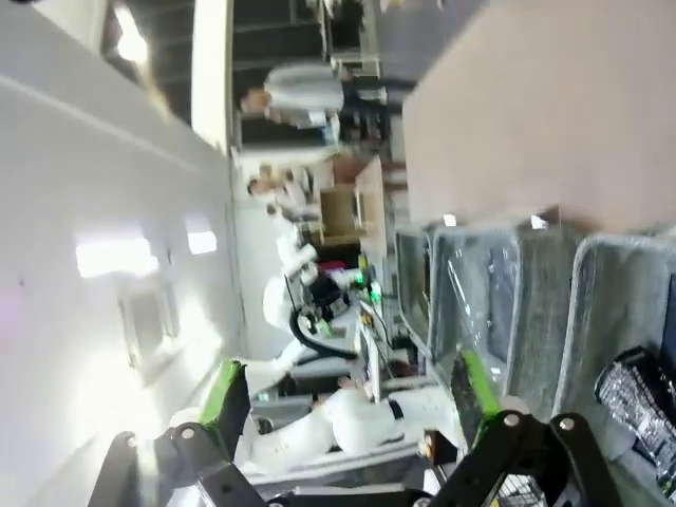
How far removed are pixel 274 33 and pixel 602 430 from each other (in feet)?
20.516

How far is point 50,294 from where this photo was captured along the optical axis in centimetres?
178.2

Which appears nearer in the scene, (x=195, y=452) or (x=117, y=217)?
(x=195, y=452)

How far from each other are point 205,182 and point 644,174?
198.11 inches

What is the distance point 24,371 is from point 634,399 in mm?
2270

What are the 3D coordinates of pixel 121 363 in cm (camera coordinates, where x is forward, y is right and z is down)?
(241.3, -157.6, 74.7)

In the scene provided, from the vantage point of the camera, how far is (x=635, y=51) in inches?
8.20

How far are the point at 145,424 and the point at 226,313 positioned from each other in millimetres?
2392

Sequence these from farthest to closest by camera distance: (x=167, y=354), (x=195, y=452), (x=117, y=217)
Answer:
(x=167, y=354) → (x=117, y=217) → (x=195, y=452)

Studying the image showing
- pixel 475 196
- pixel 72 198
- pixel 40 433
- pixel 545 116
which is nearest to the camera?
pixel 545 116

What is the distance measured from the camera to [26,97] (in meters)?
1.590

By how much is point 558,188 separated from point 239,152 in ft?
19.501

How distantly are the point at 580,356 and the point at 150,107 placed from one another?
4060 millimetres

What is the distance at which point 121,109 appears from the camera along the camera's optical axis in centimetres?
276.7

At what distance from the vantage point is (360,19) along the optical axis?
15.370 ft

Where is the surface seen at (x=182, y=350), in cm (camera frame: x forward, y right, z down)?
(343.4, -151.4, 86.1)

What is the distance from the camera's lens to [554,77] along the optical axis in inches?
13.22

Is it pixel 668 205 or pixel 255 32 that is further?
pixel 255 32

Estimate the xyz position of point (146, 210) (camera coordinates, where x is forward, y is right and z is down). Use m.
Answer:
(3.144, -1.736, -0.456)

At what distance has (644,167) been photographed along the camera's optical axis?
23.3cm

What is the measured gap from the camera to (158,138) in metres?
3.501

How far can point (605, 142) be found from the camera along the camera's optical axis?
0.909 ft

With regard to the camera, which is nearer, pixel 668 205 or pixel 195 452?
pixel 195 452
